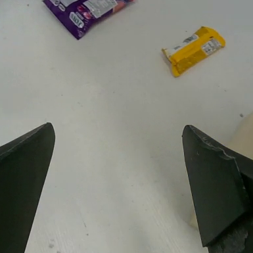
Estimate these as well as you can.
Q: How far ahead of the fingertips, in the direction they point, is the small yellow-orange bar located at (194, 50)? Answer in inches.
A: Roughly 12.8 inches
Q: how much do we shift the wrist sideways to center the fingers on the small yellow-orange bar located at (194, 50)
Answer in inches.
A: Right 5.3 inches
